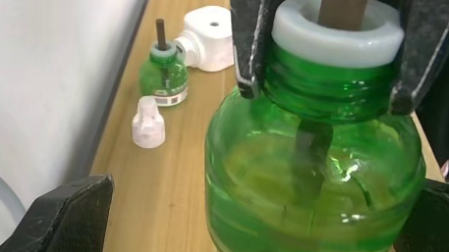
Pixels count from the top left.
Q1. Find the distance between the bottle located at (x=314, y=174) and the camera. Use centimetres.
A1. Approx. 7.5 centimetres

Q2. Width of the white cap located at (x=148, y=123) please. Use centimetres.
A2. Approx. 2.5 centimetres

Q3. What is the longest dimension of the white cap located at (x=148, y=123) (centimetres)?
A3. Approx. 4.2 centimetres

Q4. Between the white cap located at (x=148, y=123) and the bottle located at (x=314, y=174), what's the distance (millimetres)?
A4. Approx. 250 millimetres

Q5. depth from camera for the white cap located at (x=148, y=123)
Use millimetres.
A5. Approx. 314 millimetres

